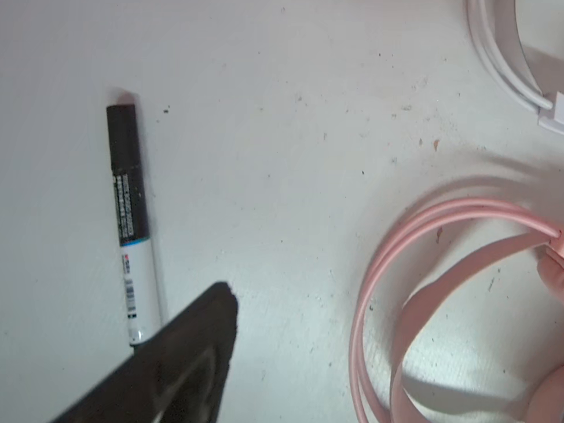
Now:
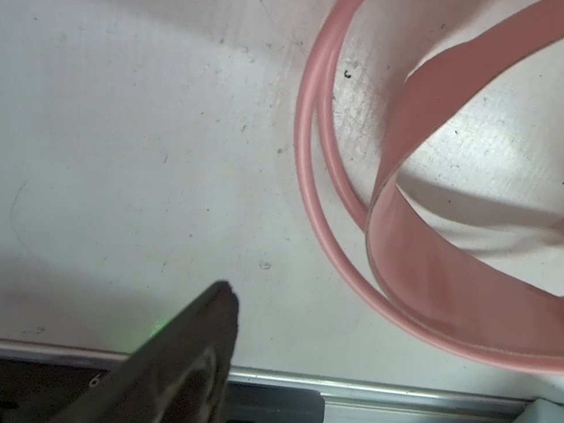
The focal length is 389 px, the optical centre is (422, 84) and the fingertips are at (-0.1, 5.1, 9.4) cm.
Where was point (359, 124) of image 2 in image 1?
[377, 339]
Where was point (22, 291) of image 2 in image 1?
out of view
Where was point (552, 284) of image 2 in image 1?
out of view
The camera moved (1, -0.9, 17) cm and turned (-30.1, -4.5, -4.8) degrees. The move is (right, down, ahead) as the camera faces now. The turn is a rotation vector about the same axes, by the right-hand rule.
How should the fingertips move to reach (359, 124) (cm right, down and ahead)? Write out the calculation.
Same point in image 1: (377, 339)
Lens distortion: small
With the camera's turn undone = (377, 339) rotated by (30.1, 4.5, 4.8) degrees = (403, 102)
Parallax in x = 403 - 359 = 44 px
Pixels from centre = 403 - 422 = -19 px
Depth = (focal length × move right - pixels from centre × move ahead) / parallax = (389 × 1 - (-19) × 17) / 44 = (389 - (-323)) / 44 = 712 / 44 = 16.2 cm
Right of the camera ≈ -2.6 cm
Down from the camera ≈ 1.5 cm
From the fingertips = (right, down, depth) - fingertips = (-2.6, 1.5, 16.2) - (-0.1, 5.1, 9.4) = (-2.5, -3.6, 6.8) cm
Is that point where the fingertips would close? no
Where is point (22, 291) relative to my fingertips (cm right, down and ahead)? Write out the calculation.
Same point in image 1: out of view, so can't triangulate
Estimated depth ≈ 17.3 cm
Right of the camera ≈ -17.9 cm
Down from the camera ≈ 8.6 cm
From the fingertips = (right, down, depth) - fingertips = (-17.9, 8.6, 17.3) - (-0.1, 5.1, 9.4) = (-17.8, 3.5, 7.9) cm
Is that point where the fingertips would close? no
